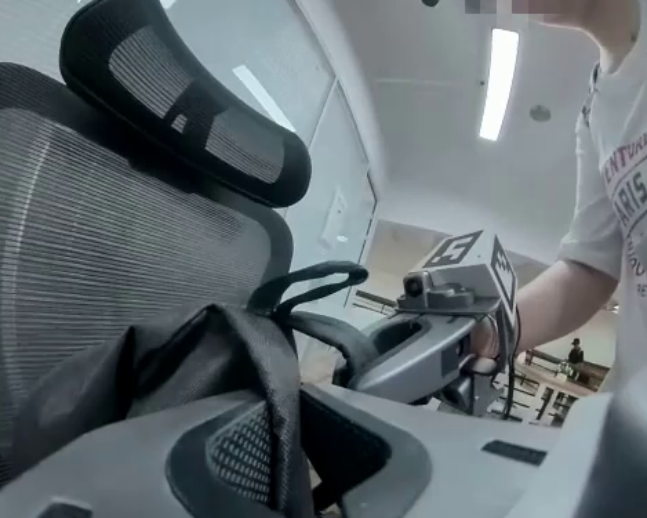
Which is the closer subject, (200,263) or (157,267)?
(157,267)

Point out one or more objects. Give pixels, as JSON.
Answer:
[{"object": "black bag", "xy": [170, 365]}]

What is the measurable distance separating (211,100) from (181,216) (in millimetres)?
176

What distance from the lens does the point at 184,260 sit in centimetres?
24.8

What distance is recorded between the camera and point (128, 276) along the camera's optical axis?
0.585ft

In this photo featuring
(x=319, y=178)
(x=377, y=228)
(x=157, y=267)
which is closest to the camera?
(x=157, y=267)

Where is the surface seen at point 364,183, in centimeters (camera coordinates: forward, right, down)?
(235.9, 47.9, -86.7)

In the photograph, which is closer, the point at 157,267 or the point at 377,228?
the point at 157,267

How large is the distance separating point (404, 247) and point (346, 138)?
2.562 meters

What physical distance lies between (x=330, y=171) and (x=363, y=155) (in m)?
0.808

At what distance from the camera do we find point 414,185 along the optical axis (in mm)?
3117

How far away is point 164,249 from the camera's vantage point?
0.725 ft

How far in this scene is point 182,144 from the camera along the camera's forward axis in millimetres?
207

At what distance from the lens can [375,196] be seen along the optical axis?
2921 mm

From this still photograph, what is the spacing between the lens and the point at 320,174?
1.430 meters

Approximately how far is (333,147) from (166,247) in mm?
1554

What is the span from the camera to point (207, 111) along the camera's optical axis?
0.234 m

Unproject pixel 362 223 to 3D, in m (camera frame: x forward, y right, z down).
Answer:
(2.656, 0.489, -0.456)
